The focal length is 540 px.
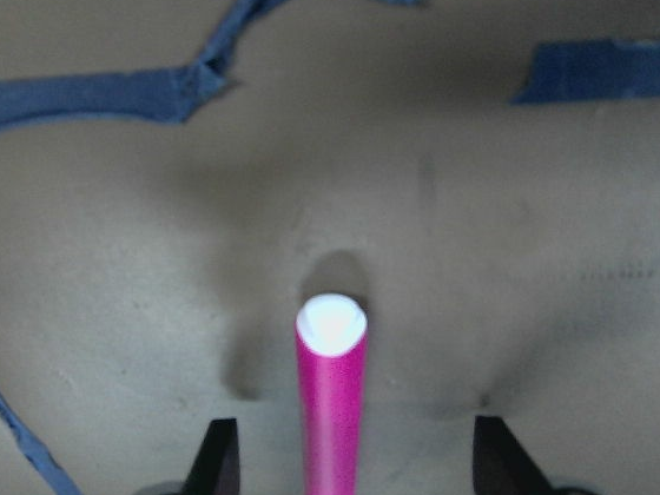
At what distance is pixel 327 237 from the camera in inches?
4.39

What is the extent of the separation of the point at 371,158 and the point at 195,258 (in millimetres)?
45

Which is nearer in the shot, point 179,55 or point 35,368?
point 179,55

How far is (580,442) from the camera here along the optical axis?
157 mm

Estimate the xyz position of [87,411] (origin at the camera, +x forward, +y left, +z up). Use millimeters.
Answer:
(157, 70, -48)

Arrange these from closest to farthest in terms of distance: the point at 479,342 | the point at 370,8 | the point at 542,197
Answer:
the point at 370,8 → the point at 542,197 → the point at 479,342

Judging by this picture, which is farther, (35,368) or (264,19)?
(35,368)

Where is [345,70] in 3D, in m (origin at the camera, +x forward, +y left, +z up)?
(0.089, -0.003, 0.029)

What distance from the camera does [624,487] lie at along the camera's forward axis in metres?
0.173

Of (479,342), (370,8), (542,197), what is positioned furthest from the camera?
(479,342)

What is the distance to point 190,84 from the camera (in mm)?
91

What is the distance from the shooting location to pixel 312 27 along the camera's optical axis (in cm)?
8.4

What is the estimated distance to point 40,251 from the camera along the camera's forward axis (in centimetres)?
11.7

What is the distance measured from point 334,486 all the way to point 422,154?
103mm

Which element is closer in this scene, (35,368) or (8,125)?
(8,125)

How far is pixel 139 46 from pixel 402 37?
42 millimetres

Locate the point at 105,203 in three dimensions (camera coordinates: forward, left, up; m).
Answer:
(0.108, 0.045, 0.009)

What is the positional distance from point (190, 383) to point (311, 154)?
7.9cm

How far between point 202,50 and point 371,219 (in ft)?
0.146

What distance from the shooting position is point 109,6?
8.3 centimetres

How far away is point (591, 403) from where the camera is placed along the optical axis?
0.145 meters

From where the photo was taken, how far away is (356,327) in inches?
4.62
